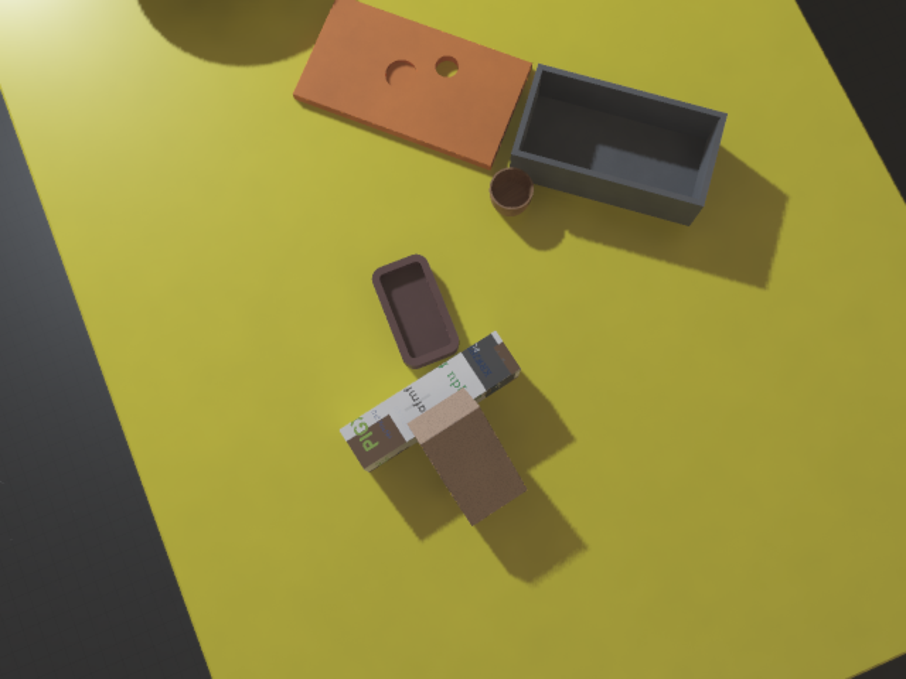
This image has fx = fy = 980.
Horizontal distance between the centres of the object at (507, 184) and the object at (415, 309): 11.6 cm
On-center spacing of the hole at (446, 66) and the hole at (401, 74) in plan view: 3.7 cm
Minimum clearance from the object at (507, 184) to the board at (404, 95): 1.2 cm
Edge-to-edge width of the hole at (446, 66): 1.9 cm
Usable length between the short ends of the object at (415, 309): 6.9 cm
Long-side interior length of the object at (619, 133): 13.6 cm
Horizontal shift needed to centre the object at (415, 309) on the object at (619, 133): 19.6 cm
